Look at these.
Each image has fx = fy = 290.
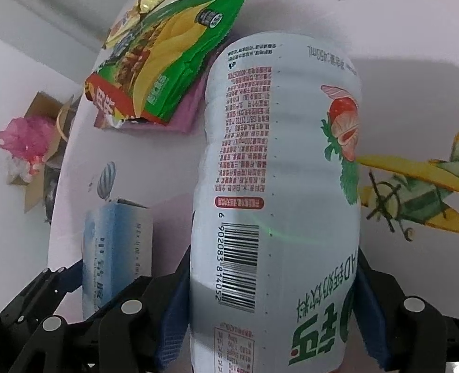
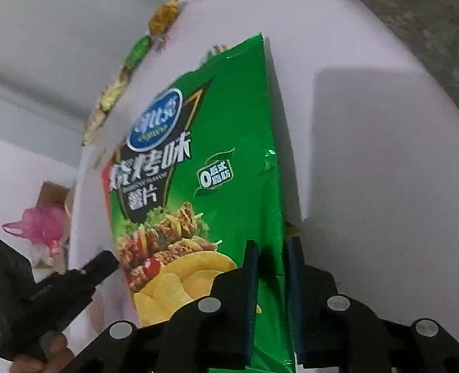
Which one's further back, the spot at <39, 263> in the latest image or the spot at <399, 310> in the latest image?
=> spot at <39, 263> in the latest image
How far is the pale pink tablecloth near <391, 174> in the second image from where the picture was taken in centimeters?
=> 11.8
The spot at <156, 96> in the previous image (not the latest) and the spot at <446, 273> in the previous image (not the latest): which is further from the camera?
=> spot at <156, 96> in the previous image (not the latest)
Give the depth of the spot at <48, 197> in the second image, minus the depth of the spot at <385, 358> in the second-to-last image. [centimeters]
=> 123.0
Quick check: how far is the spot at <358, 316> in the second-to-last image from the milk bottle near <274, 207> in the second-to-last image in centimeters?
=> 5.0
